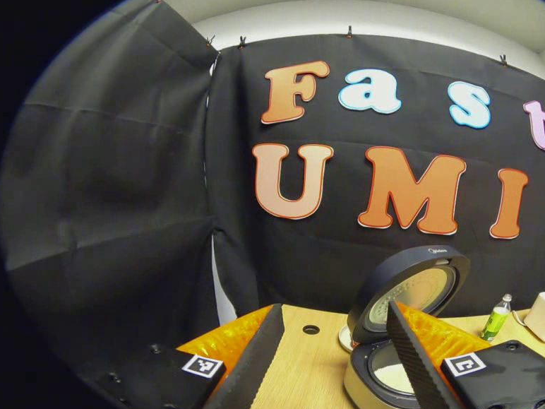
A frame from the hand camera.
In camera coordinates, the point at (x=363, y=232) has a depth of seventy-five centimetres.
The depth of the point at (x=243, y=244) is one hundred seven centimetres.
Taking depth into account, the point at (x=363, y=232) and the point at (x=243, y=244) are fifty-seven centimetres apart.
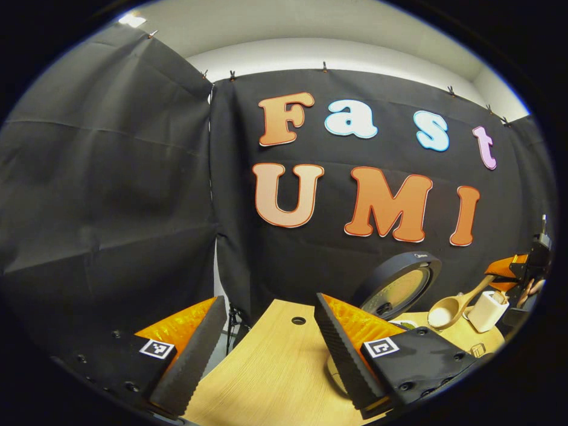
In camera coordinates, the cooker at pixel (x=399, y=285) has a depth of thirty-five centimetres.
The depth of the point at (x=303, y=176) is eighty-four centimetres.
Taking depth into account, the cooker at pixel (x=399, y=285) and the point at (x=379, y=215) are forty-three centimetres apart.
